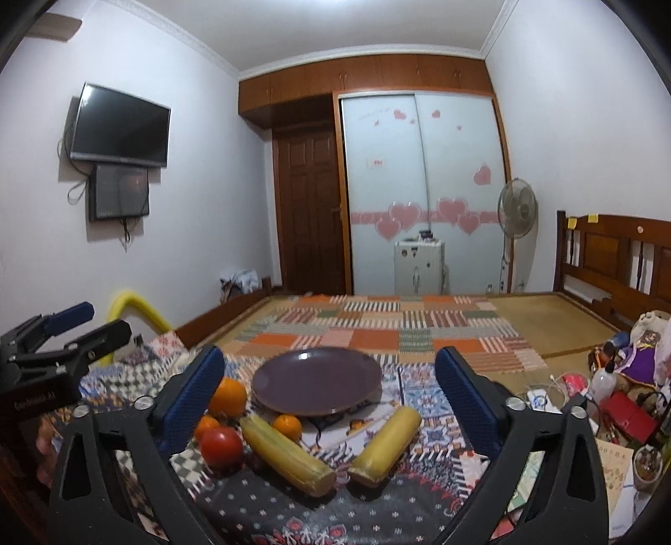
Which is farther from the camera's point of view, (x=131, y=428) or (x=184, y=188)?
(x=184, y=188)

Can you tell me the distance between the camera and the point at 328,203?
2829 millimetres

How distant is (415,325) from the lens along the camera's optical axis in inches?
40.15

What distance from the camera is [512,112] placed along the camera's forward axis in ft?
4.637

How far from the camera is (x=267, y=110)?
2.235 meters

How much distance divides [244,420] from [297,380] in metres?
0.152

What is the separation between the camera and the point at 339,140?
2069mm

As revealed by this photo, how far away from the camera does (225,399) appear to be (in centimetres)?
27.7

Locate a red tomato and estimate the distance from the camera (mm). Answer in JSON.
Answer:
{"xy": [221, 447], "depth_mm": 204}

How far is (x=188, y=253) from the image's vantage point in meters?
1.681

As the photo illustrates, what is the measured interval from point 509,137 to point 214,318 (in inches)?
101.53

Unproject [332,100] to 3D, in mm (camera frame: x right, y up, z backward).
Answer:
(44, 1650, -2007)

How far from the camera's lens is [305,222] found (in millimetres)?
2946

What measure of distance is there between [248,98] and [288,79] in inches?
18.33

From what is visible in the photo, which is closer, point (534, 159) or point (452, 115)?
point (534, 159)

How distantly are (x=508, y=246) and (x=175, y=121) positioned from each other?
2.709 m

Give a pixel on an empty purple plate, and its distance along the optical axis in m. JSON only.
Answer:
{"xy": [317, 380], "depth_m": 0.382}

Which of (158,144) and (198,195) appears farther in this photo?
(198,195)

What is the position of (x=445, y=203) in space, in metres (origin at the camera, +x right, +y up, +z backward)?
(0.999, 0.637, -1.991)
